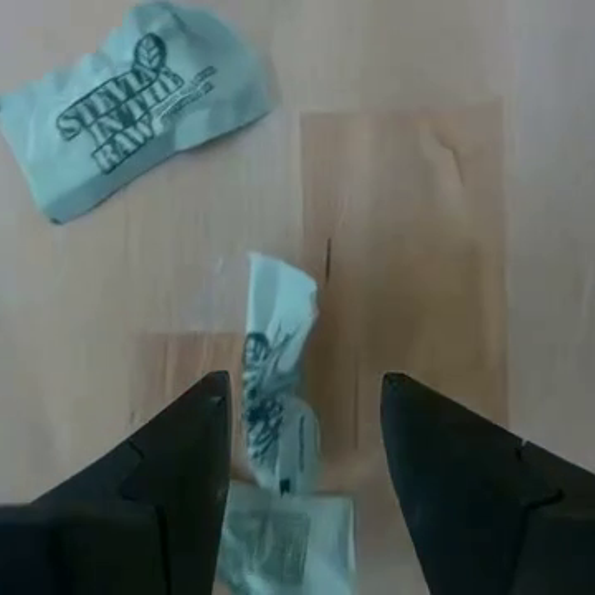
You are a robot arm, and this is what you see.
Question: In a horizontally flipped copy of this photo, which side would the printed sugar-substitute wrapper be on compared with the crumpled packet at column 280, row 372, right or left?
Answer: right

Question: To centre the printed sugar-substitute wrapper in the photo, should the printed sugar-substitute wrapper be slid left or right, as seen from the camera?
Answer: right

